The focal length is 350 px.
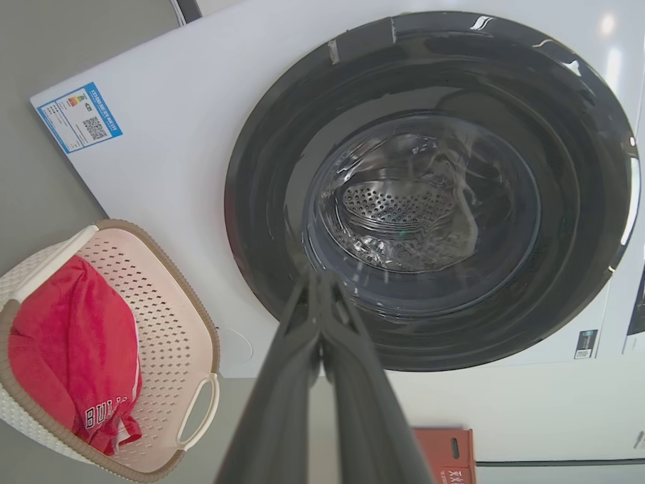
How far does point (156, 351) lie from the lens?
1.956ft

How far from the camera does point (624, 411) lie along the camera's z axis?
2.620ft

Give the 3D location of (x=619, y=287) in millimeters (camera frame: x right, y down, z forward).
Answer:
(450, 69, 507)

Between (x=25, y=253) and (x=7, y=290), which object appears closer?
(x=7, y=290)

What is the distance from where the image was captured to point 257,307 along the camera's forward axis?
652mm

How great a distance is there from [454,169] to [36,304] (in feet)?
1.861

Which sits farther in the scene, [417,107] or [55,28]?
[55,28]

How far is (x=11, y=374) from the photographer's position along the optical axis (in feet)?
0.999

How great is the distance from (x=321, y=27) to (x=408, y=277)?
0.385 meters

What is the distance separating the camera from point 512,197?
453 millimetres

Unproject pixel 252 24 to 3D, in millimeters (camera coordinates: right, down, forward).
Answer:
(-82, -256, 414)

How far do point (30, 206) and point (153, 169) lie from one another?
18.1 cm

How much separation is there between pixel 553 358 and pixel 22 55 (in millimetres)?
999

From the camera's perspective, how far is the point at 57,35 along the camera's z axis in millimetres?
580

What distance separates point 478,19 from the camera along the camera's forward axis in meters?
0.356

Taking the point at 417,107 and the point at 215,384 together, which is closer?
the point at 417,107

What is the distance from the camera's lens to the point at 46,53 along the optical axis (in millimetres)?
561

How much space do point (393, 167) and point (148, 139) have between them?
0.358 metres

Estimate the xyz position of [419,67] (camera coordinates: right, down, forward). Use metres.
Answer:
(0.106, -0.189, 0.380)

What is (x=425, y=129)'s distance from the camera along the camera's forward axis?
17.50 inches

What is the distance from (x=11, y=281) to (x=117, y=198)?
0.234 meters
